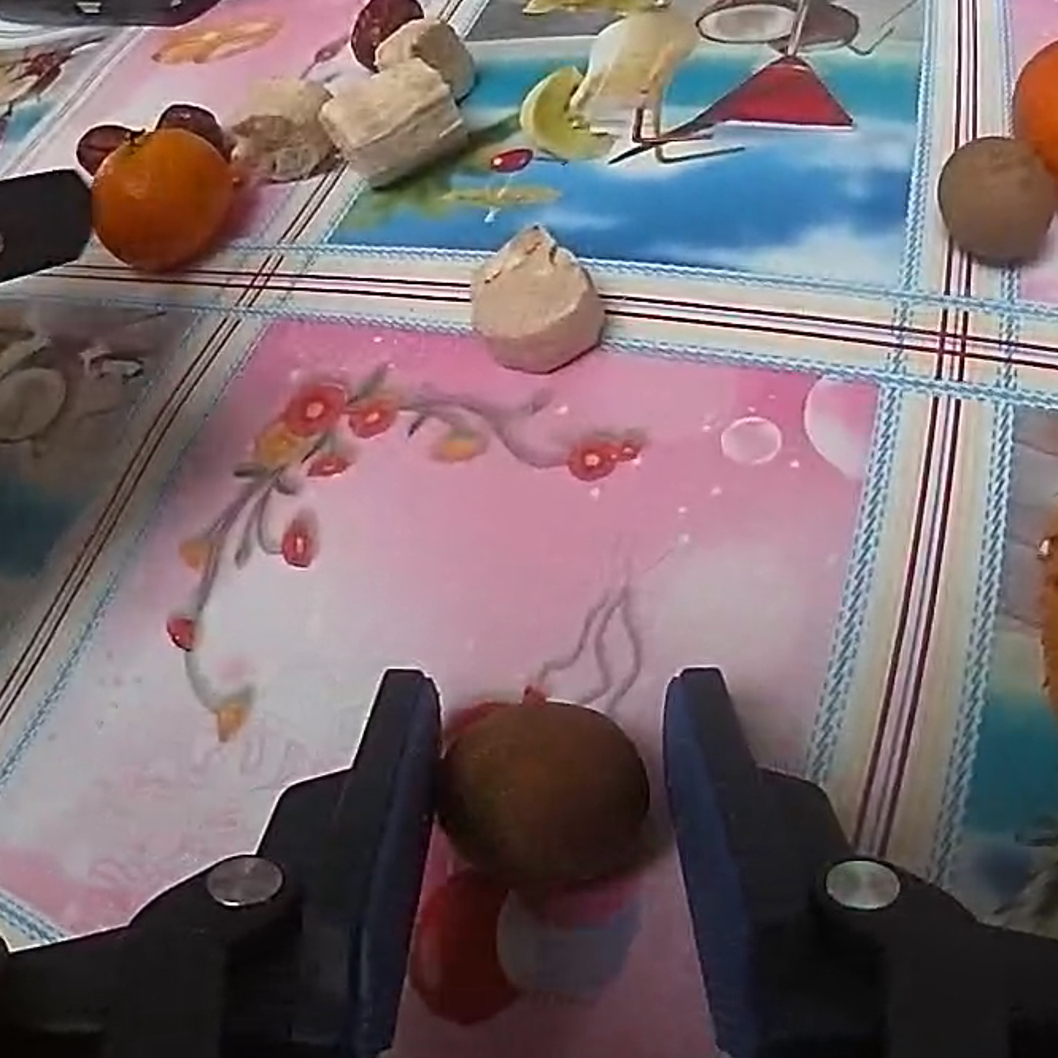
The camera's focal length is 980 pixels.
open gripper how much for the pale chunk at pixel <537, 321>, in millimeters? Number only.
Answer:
22
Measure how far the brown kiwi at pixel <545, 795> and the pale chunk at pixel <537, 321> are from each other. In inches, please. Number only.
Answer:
3.2
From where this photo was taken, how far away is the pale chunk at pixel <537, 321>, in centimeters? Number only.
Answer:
16.4
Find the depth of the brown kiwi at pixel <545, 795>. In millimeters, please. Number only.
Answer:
110
